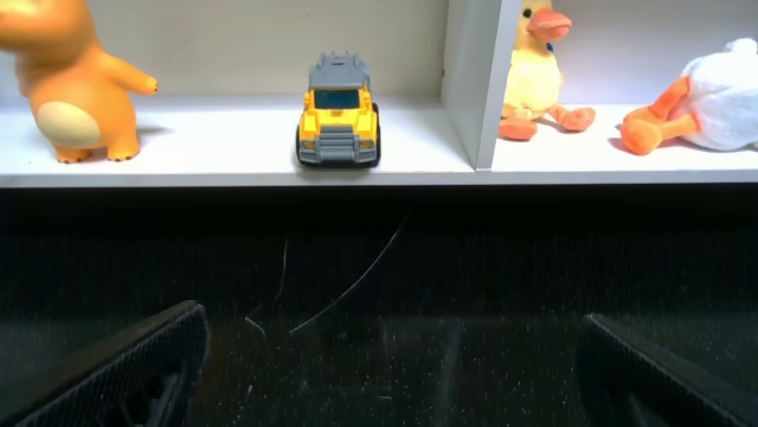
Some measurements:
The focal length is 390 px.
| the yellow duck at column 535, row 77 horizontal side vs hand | right |
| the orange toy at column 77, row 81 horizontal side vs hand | left |
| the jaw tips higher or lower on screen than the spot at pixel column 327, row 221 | lower |
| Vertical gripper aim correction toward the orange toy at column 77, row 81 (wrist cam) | up |
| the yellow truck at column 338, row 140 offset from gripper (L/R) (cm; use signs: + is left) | +4 |
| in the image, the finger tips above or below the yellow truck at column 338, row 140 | below |
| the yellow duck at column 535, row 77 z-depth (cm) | 34 |
